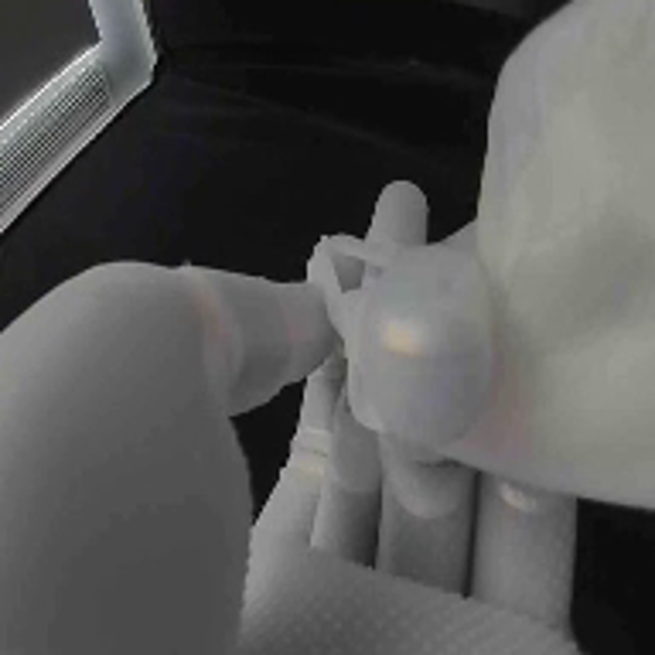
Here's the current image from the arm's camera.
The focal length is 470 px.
[INFO] range to the point at x=516, y=18: 103 centimetres.
[INFO] range to the point at x=8, y=117: 104 centimetres.
[INFO] range to the point at x=155, y=121: 131 centimetres.
[INFO] range to the point at x=22, y=199: 114 centimetres.
[INFO] range to the point at x=63, y=69: 116 centimetres.
[INFO] range to the point at x=162, y=148: 123 centimetres.
